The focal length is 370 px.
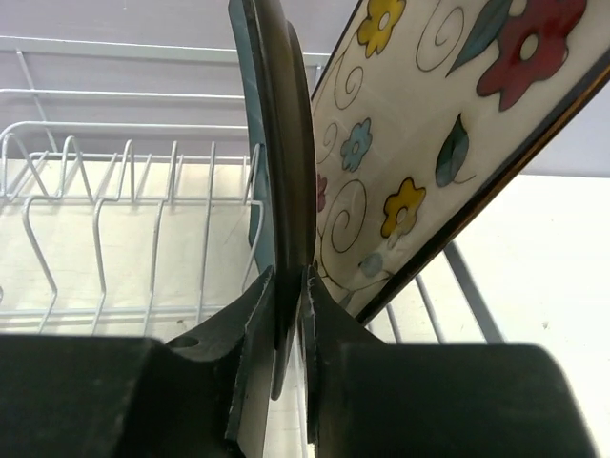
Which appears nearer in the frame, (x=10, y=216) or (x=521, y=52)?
(x=521, y=52)

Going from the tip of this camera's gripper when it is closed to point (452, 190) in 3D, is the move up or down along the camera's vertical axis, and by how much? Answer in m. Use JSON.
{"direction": "up", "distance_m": 0.034}

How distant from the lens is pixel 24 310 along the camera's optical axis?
0.773ft

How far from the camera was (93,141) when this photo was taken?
338 millimetres

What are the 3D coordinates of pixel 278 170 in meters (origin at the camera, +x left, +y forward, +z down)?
(0.009, 0.122, -0.021)

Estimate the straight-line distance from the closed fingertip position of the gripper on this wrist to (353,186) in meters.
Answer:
0.10

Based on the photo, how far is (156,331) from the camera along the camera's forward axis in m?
0.24

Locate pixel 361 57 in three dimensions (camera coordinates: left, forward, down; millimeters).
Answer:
(-39, 257, -122)

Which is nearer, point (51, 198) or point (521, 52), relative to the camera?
point (521, 52)

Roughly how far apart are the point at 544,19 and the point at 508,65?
0.055 feet

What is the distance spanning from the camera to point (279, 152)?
0.397ft

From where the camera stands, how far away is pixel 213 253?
11.26 inches

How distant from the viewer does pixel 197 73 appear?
313 mm

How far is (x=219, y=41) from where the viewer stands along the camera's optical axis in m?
0.30

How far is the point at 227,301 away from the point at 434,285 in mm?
225

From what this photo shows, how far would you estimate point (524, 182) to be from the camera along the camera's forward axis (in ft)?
1.30

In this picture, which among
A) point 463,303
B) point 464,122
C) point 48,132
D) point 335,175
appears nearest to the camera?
point 464,122

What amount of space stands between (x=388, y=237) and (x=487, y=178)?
0.201 ft

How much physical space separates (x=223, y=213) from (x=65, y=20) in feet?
0.60

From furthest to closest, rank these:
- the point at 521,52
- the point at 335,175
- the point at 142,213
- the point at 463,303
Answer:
the point at 142,213 → the point at 463,303 → the point at 335,175 → the point at 521,52

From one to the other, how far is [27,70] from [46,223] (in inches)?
4.90

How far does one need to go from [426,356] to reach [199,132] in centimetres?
34.5

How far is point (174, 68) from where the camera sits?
1.009ft

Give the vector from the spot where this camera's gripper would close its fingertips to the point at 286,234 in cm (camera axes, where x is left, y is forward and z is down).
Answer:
(0.0, -2.2, -1.7)

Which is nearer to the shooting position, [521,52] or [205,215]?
[521,52]

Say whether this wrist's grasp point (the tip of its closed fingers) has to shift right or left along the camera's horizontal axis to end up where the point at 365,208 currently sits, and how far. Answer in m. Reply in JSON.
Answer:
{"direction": "right", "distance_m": 0.040}

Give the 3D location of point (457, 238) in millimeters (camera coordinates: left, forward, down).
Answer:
(-135, 329, 3)
